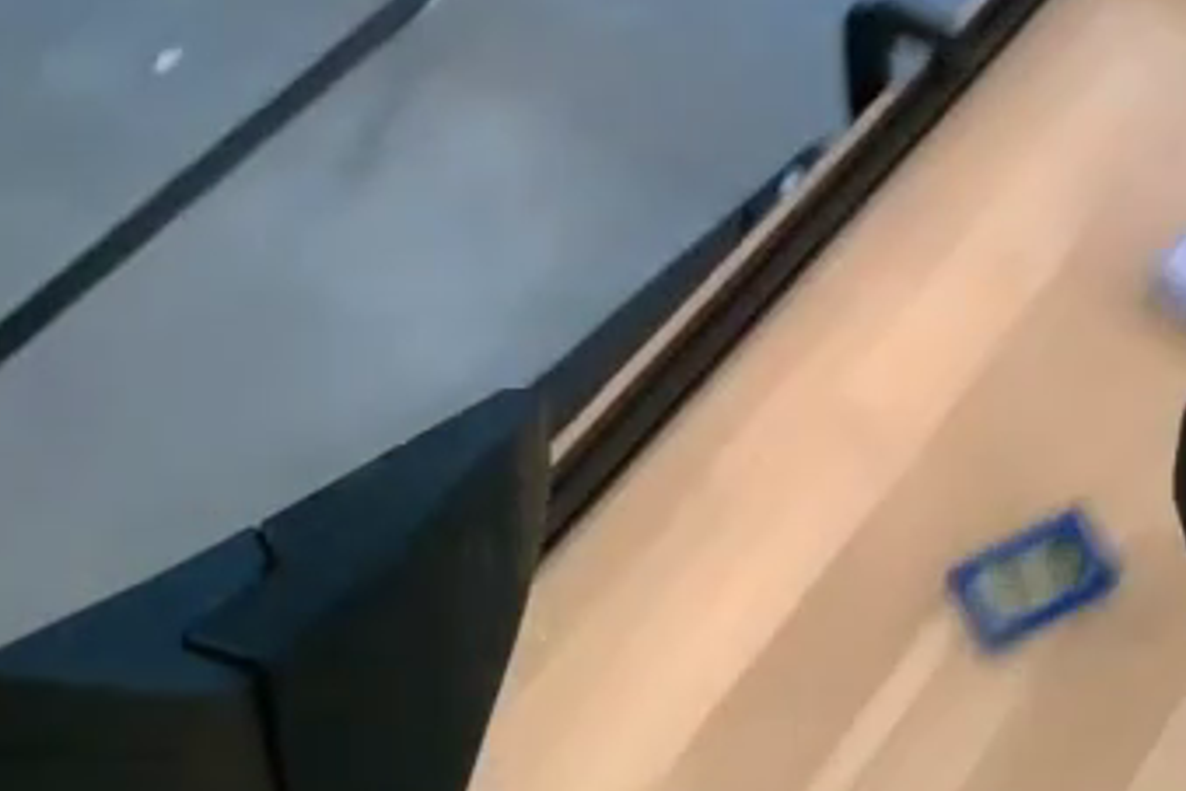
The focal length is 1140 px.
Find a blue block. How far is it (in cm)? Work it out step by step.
Pixel: (1040, 572)
Edge pixels: (968, 611), (1100, 546)
Span in the image = √((1100 - 968)² + (611 - 546)²) = 147 px
Physical span ≈ 6.1 cm
Depth = focal length · physical span / span in the image = 1140 · 6.1 / 147 = 47.3 cm
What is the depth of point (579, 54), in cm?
188.7
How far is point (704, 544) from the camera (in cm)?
49.3
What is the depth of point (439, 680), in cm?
8.2
